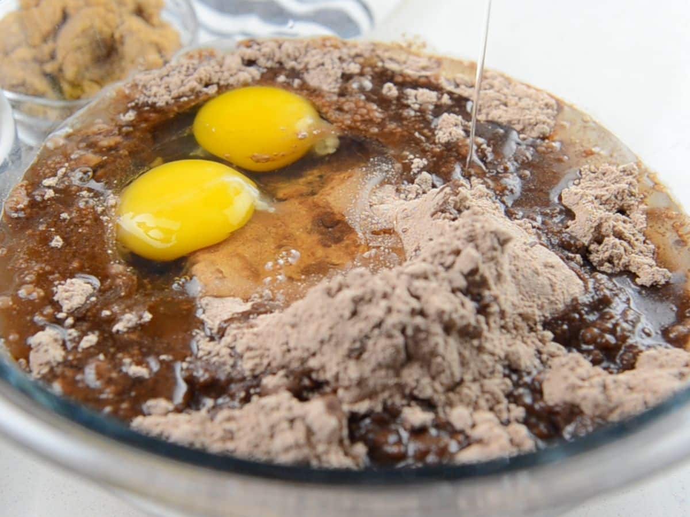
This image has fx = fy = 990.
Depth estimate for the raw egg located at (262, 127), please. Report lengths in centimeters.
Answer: 30.3 cm.
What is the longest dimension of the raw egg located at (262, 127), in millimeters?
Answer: Roughly 43 mm at its longest.
